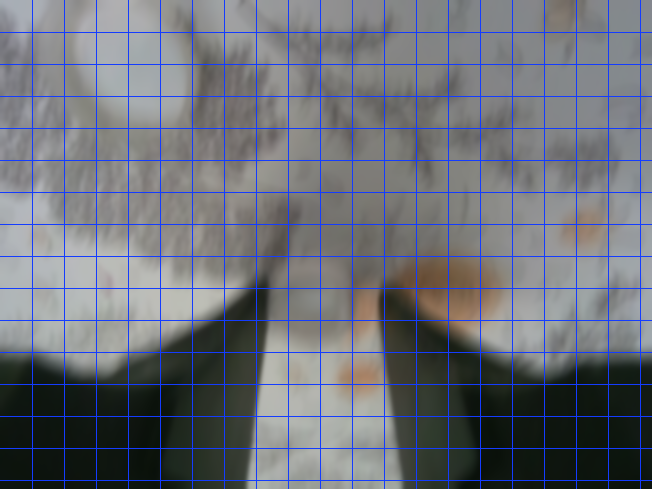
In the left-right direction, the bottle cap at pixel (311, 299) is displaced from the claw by 0.4 centimeters left.
